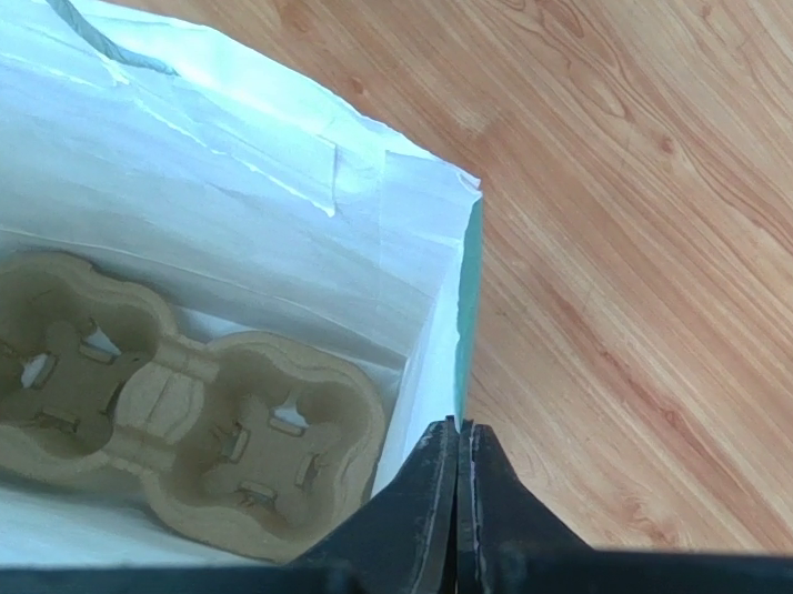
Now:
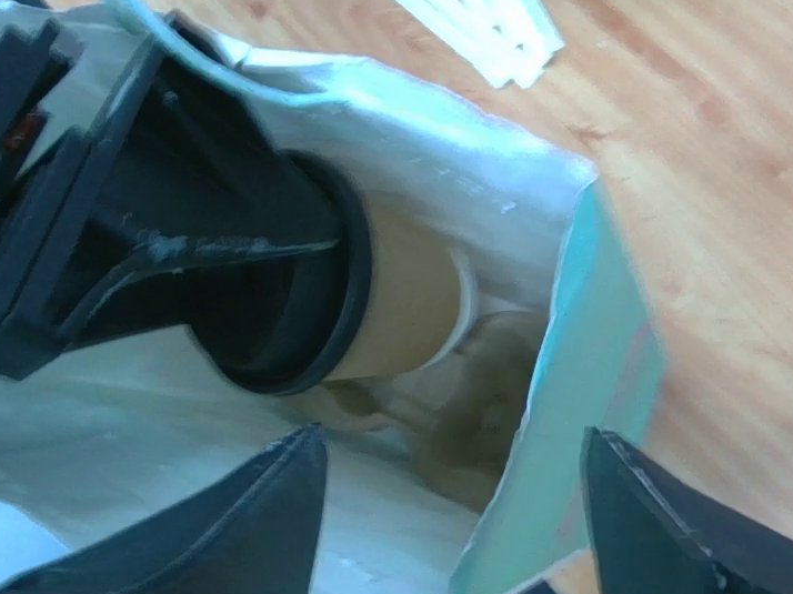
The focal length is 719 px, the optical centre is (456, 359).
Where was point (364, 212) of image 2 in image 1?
moved
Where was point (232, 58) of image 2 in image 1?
moved
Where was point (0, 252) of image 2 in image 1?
moved
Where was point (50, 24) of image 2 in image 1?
moved
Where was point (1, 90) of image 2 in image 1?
moved
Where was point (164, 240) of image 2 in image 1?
moved
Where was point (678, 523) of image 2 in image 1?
on the gripper
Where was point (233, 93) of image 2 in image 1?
moved
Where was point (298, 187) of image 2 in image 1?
moved
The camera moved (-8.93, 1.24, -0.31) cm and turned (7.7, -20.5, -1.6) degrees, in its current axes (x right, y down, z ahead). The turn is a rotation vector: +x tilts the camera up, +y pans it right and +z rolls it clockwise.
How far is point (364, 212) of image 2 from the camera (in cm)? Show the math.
Same point in image 1: it moved, so can't triangulate
Depth ≈ 24.5 cm
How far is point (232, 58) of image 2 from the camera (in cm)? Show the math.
Same point in image 1: it moved, so can't triangulate
Depth ≈ 19.7 cm
